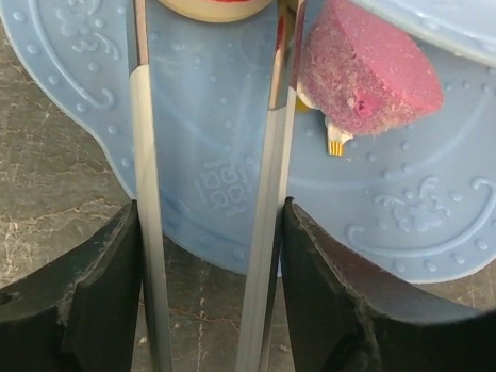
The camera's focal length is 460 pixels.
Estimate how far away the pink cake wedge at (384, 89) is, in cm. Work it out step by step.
Actual span ≈ 4.9 cm
Endpoints: (305, 44), (428, 114)
Span in pixels = √((428 - 305)² + (114 - 44)²) = 142 px
Distance = focal length · actual span / span in pixels = 460 · 4.9 / 142 = 15.9 cm
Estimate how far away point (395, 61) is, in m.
0.158
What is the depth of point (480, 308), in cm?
19.3
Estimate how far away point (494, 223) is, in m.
0.181
